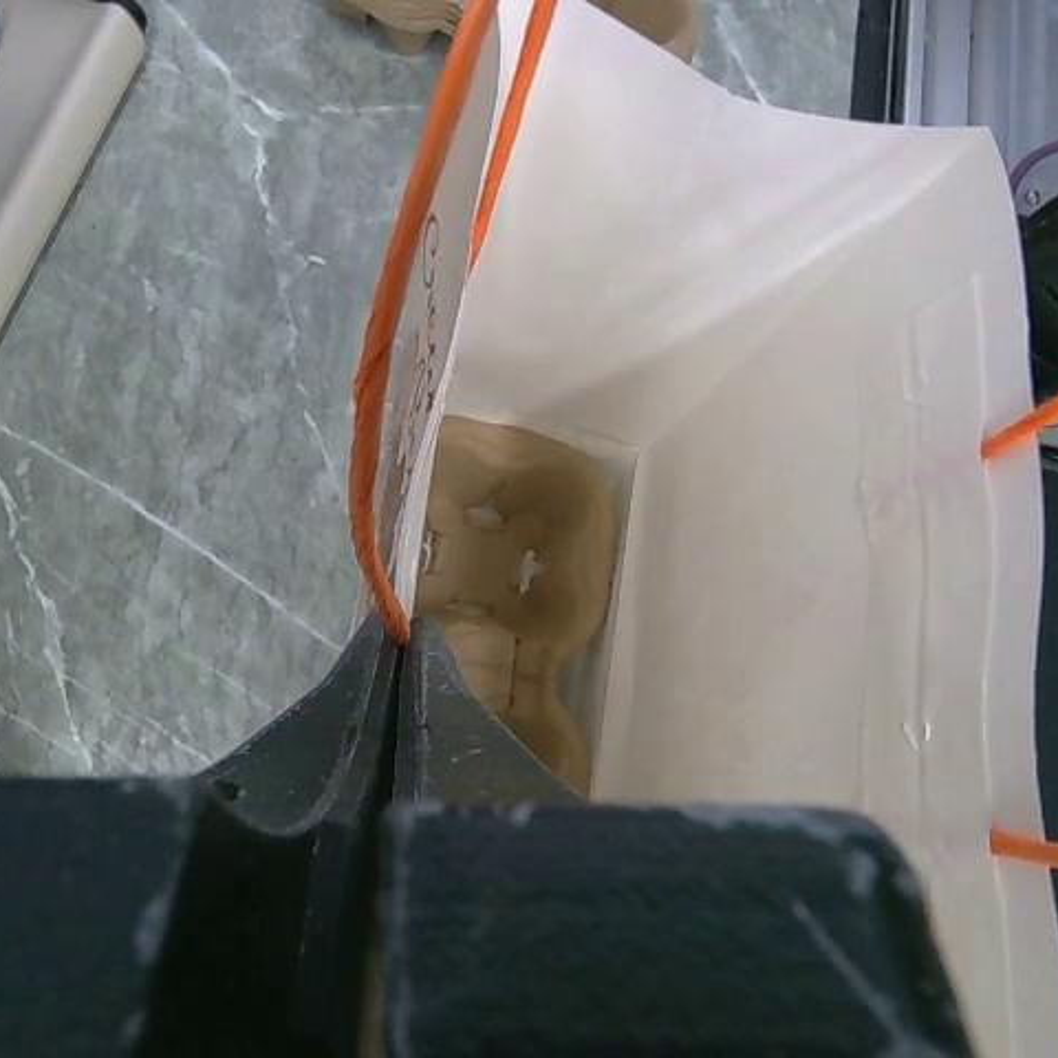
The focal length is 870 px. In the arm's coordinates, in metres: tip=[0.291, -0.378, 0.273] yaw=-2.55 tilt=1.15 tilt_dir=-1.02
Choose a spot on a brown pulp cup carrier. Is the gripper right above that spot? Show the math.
Brown pulp cup carrier: pixel (521, 512)
Spot straight below the gripper: (374, 721)
Gap right in the image ≈ 0.057 m
Gap up in the image ≈ 0.083 m
Image right, in the arm's axes = (cos(yaw), sin(yaw)) = (cos(-2.55), sin(-2.55)) = (-0.830, -0.558)
Image up, in the arm's axes = (-sin(yaw), cos(yaw)) = (0.558, -0.830)
Move = gap right * image right + gap up * image up = 0.057 * (-0.830, -0.558) + 0.083 * (0.558, -0.830) = (-0.001, -0.101) m
New position = tip + move = (0.291, -0.378) + (-0.001, -0.101) = (0.290, -0.479) m
Distance to move = sqrt((-0.001)^2 + (-0.101)^2) = 0.101 m
Lined up (within 0.02 m)? 0.101 >= 0.02, so no
